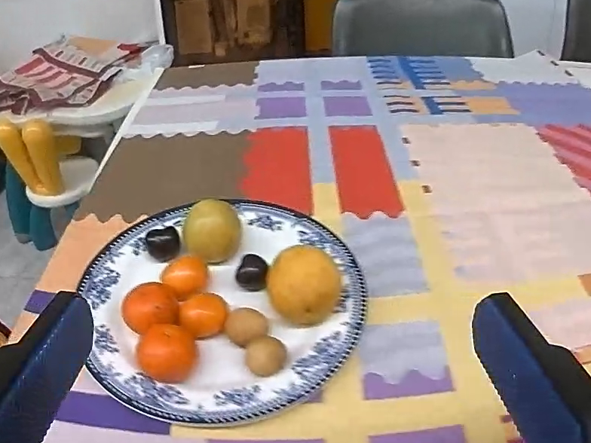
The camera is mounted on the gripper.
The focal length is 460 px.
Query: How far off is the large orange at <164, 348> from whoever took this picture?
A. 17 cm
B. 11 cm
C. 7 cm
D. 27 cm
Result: D. 27 cm
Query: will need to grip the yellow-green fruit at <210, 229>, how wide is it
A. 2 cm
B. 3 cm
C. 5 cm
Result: C. 5 cm
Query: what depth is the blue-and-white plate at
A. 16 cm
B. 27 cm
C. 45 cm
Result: B. 27 cm
